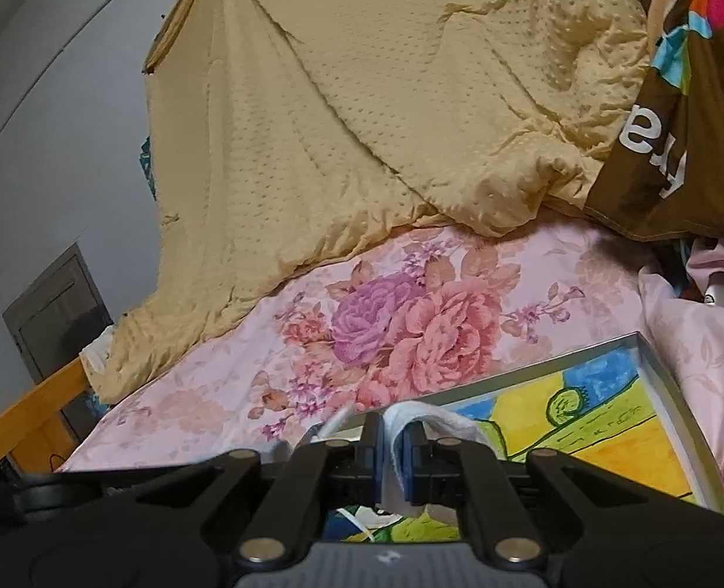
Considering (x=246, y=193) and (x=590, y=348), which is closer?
(x=590, y=348)

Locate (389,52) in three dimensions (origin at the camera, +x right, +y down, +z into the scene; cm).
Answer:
(4.7, -48.7, 78.1)

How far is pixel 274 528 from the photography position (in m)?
0.06

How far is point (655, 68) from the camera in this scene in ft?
1.19

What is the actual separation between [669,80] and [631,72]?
0.07 meters

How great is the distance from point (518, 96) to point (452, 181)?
0.840 feet

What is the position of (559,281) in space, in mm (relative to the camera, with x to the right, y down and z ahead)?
(227, -17, 469)

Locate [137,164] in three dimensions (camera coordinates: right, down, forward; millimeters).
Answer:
(-734, -426, 1250)

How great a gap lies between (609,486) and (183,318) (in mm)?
854

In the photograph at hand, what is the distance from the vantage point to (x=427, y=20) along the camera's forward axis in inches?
29.93

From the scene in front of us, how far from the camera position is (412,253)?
1.987 ft

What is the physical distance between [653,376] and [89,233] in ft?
5.59

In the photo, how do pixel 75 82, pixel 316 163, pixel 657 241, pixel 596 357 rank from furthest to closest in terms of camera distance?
1. pixel 75 82
2. pixel 316 163
3. pixel 657 241
4. pixel 596 357

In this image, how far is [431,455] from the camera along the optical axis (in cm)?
10.3

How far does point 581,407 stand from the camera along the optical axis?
327 millimetres

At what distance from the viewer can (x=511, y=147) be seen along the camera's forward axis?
529mm

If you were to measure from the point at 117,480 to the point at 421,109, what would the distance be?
0.73 metres

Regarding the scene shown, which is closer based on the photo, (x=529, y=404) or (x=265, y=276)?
(x=529, y=404)

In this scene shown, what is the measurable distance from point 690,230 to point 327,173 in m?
0.59

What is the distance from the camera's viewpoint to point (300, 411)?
0.52 metres

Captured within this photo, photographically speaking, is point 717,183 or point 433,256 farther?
point 433,256

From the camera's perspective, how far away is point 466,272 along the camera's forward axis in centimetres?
54.2

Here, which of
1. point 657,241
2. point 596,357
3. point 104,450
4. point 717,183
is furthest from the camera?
point 104,450
